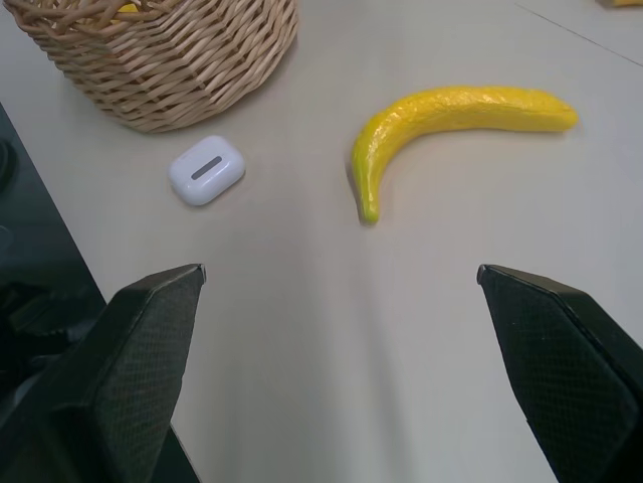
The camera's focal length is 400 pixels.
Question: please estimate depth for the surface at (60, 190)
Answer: Maybe 315 mm.

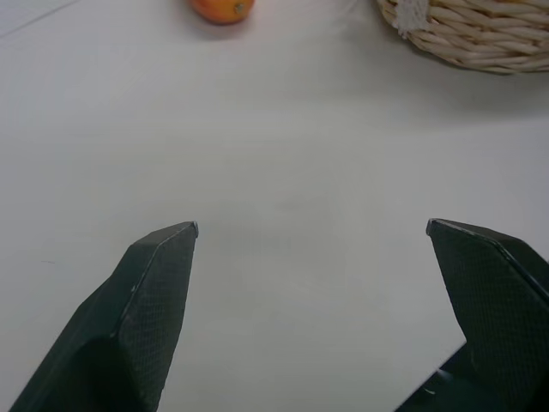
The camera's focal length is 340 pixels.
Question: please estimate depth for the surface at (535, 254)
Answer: Maybe 69 mm.

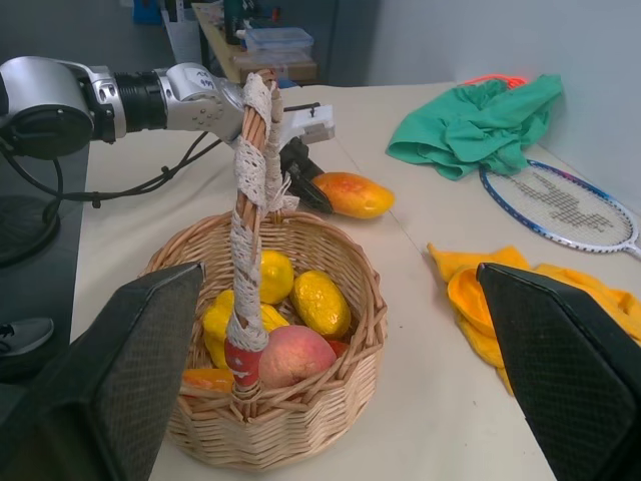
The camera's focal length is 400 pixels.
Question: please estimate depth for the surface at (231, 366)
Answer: Maybe 203 mm.

